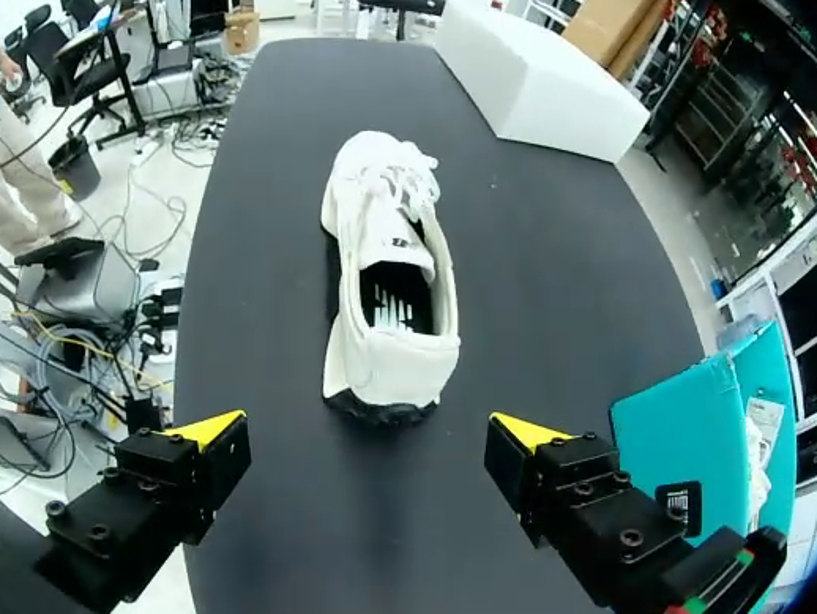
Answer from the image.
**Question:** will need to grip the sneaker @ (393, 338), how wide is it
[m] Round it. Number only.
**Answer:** 0.07

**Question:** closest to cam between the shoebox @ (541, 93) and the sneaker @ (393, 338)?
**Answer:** sneaker

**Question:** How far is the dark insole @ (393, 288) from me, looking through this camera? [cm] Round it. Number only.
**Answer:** 26

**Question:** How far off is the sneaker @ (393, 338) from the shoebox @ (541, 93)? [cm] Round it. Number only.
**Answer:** 44

